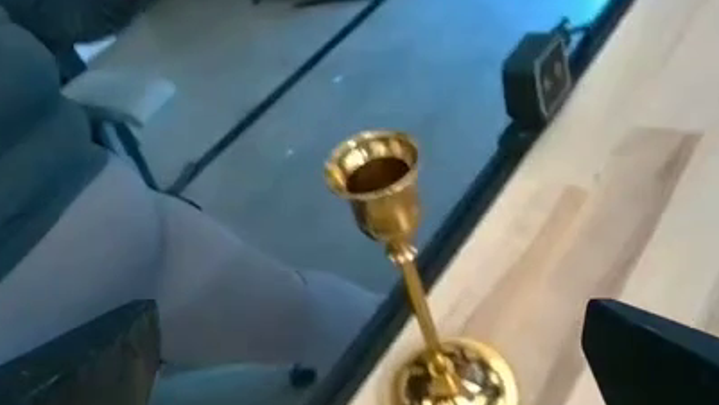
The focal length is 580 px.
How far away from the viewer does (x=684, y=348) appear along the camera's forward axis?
0.084 m

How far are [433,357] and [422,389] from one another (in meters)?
0.020

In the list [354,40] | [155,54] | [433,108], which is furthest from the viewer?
[155,54]

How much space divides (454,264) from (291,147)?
1.663 m

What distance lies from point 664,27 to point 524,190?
203 millimetres

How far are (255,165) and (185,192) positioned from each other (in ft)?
0.849

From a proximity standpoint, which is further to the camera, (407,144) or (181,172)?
(181,172)

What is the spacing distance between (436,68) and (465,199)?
178.0cm

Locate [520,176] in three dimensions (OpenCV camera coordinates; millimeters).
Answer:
(107, -17, 396)

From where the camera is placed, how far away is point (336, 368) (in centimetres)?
32.5

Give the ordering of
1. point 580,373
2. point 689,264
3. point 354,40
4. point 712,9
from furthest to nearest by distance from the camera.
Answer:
point 354,40
point 712,9
point 689,264
point 580,373

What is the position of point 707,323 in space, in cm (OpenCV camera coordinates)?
(16.8, 5.9, 28.8)

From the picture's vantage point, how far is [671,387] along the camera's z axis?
86 mm

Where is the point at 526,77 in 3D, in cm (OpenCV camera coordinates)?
(11.0, -8.3, 39.6)

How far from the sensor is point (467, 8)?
2361 mm

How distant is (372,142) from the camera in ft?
0.645

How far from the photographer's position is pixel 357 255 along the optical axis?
5.068ft

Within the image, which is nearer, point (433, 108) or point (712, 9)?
point (712, 9)

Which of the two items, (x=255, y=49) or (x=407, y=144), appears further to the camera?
(x=255, y=49)

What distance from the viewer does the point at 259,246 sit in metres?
1.667

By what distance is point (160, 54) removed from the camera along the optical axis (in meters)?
2.913

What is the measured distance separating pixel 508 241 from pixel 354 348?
0.114m

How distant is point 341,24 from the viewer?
2560mm
